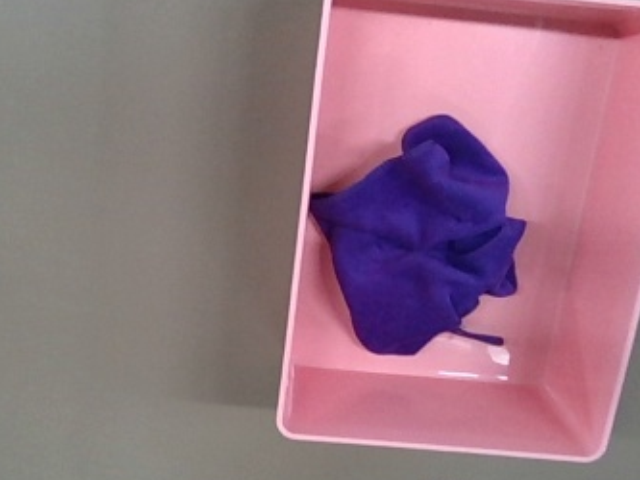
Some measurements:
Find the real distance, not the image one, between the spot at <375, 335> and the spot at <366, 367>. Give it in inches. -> 1.8 inches
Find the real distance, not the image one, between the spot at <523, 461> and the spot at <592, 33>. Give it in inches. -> 14.4 inches
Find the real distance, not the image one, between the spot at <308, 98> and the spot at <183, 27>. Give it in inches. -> 4.2 inches
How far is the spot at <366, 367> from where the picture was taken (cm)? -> 62.9 centimeters
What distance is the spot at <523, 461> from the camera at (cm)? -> 66.9 centimeters
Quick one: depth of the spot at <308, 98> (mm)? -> 564 millimeters
